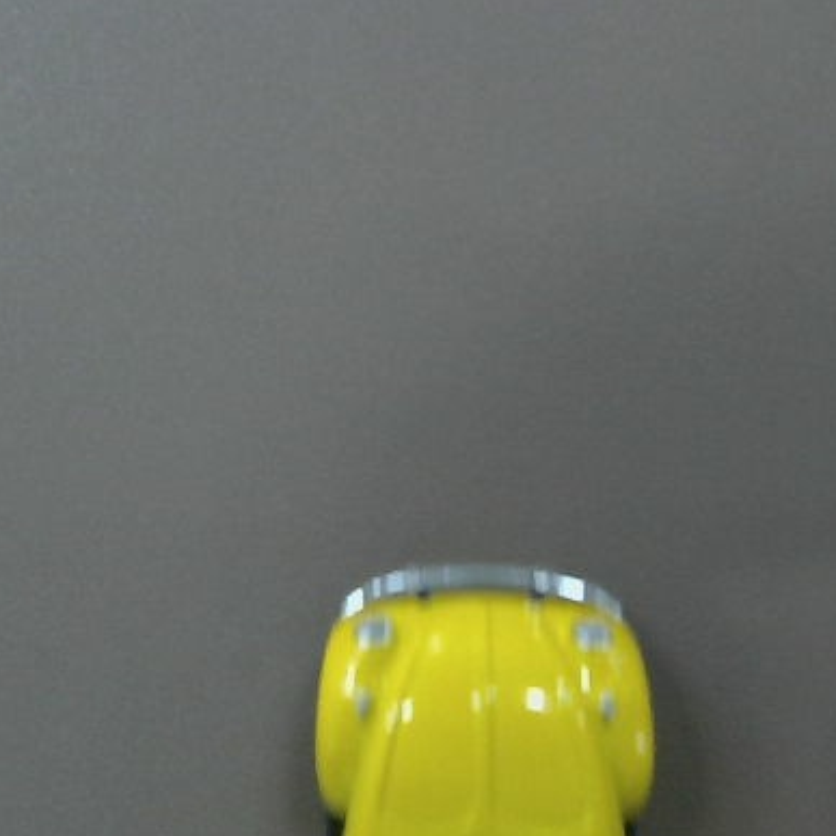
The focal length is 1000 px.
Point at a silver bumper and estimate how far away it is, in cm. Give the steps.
Location: (463, 584)
Edges: (353, 590), (610, 592)
Apparent size = sqrt((610 - 353)^2 + (592 - 590)^2) = 257 px
True size: about 4.2 cm
Distance = focal length * true size / apparent size = 1000 * 4.2 / 257 = 16.3 cm
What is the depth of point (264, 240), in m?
0.18
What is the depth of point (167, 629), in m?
0.17
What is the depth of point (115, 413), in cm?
17.2
